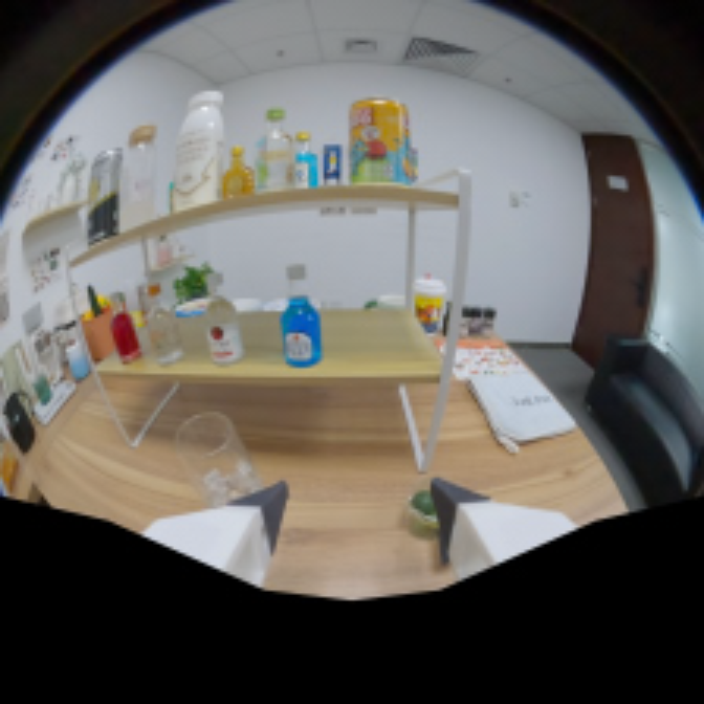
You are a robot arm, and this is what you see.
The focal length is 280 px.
Give the pixel coordinates of a blue bottle.
<300, 331>
tall white bottle visible? (yes/no)
Yes
Estimate the distance between the camera and the surface at <378, 347>. Answer in a sentence.
In this image, the depth of the surface at <378, 347> is roughly 31.6 centimeters.
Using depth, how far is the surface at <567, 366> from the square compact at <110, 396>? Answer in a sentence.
I can't spot any square compact.
